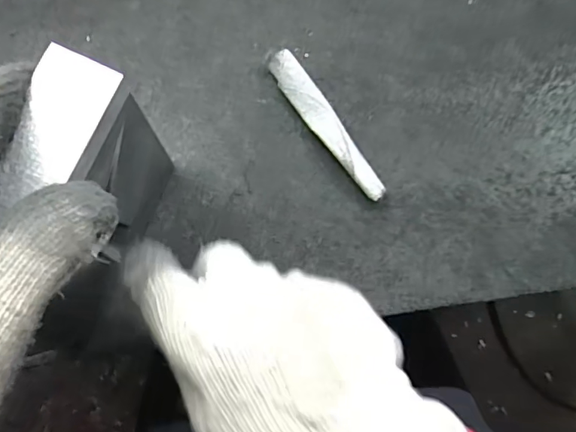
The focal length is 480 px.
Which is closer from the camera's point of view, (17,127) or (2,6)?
(17,127)

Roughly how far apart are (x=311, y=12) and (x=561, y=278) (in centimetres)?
25.1

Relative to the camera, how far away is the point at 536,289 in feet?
1.056

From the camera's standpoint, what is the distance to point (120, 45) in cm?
33.3

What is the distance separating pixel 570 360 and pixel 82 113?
1.185m

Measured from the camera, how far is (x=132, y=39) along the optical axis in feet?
1.098

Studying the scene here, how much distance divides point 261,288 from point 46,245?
0.277ft

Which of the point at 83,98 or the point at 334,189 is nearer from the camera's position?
the point at 83,98

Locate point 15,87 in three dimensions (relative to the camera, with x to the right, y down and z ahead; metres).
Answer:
(-0.107, -0.051, 0.183)

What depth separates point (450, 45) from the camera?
13.75 inches

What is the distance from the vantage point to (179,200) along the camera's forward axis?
0.319m

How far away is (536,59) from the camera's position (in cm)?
35.2

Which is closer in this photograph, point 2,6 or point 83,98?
point 83,98

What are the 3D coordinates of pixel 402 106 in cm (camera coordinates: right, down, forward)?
(8.0, -7.6, 33.8)

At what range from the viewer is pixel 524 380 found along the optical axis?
1.082 metres

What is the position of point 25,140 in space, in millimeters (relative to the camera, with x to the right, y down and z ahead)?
(-106, -31, 189)

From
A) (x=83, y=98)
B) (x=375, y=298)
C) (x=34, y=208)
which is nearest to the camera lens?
(x=34, y=208)

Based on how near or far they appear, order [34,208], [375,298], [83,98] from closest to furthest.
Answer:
[34,208] < [83,98] < [375,298]

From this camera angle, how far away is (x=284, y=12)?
346mm

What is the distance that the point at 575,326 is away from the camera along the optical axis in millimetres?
1096

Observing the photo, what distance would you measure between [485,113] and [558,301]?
37.08 inches

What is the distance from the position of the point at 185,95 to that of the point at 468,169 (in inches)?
7.95

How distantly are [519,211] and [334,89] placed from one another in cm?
15.1
